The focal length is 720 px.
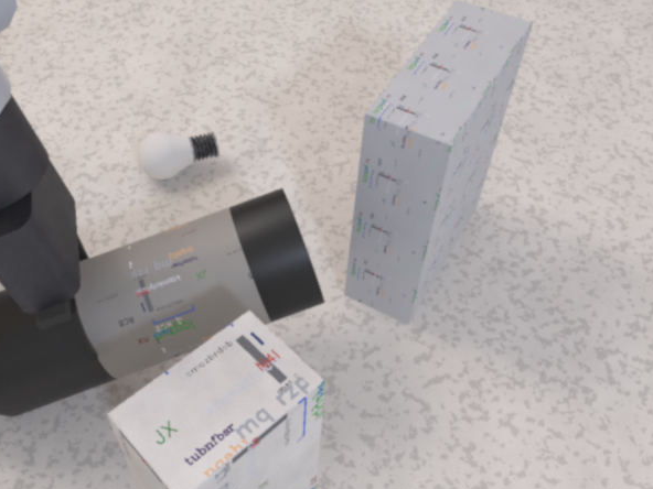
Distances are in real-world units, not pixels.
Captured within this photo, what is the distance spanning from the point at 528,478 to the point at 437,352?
0.117 metres

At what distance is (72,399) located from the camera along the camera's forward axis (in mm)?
545

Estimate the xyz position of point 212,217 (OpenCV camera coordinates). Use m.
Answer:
(-0.079, -0.019, 0.494)

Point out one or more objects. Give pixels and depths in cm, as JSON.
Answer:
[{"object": "box", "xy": [226, 426], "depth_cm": 34.9}, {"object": "bulb", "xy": [173, 152], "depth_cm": 67.4}, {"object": "bottle", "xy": [120, 314], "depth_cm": 46.4}]

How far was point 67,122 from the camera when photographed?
2.462 feet

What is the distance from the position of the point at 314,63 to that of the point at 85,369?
489 millimetres

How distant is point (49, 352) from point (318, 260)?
10.22 inches

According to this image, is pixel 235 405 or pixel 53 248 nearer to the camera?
pixel 235 405

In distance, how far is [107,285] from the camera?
469 mm

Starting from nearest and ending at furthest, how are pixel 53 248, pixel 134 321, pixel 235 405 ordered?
pixel 235 405 → pixel 53 248 → pixel 134 321

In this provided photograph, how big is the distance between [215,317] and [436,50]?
0.800ft

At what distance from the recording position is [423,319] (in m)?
0.610

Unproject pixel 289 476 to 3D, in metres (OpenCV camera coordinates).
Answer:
(-0.022, 0.136, 0.421)

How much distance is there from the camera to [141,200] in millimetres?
683

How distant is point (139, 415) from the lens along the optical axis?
35.0 cm

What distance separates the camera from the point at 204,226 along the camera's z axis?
1.596ft

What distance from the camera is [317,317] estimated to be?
0.606 metres
